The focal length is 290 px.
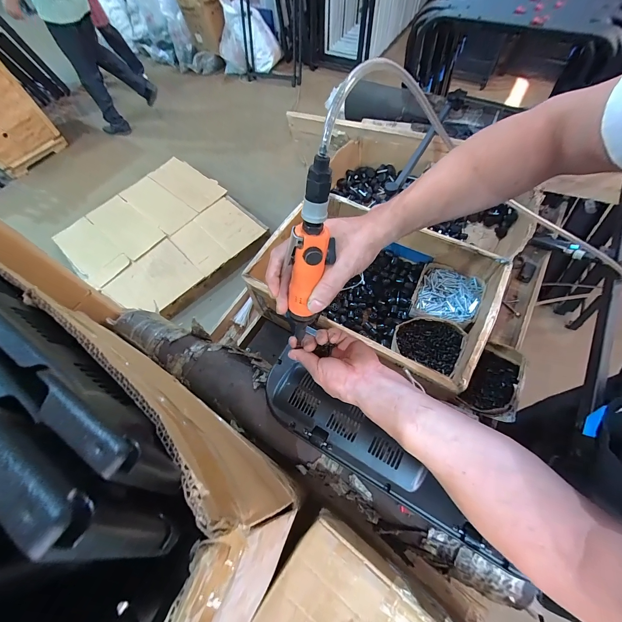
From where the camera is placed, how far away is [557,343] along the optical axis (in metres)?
1.42

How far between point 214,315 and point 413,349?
126.1 centimetres

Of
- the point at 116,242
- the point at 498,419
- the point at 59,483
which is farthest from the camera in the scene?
the point at 116,242

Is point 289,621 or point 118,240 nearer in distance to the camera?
point 289,621

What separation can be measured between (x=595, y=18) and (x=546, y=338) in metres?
1.21

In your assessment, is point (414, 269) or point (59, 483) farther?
point (414, 269)

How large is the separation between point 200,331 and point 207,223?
1.39m

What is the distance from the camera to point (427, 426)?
34.5 cm

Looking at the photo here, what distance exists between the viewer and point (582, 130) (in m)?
0.31

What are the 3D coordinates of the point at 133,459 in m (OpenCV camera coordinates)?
(-0.066, 0.056, 0.109)

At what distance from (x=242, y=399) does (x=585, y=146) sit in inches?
22.67

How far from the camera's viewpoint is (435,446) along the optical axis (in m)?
0.33

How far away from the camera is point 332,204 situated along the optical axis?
0.84 m

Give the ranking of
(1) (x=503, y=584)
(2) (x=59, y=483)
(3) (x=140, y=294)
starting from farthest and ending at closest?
(3) (x=140, y=294)
(1) (x=503, y=584)
(2) (x=59, y=483)

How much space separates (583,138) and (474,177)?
11.0 cm

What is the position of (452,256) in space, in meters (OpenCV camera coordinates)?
(0.349, -0.133, 0.719)

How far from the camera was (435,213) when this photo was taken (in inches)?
14.07

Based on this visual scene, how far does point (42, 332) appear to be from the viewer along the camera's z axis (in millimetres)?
203

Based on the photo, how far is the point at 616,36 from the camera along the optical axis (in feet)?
2.18

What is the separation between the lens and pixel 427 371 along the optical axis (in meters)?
0.54

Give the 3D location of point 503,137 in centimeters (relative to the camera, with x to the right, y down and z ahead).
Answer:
(22.3, -20.1, 33.8)

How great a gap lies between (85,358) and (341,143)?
3.451 ft
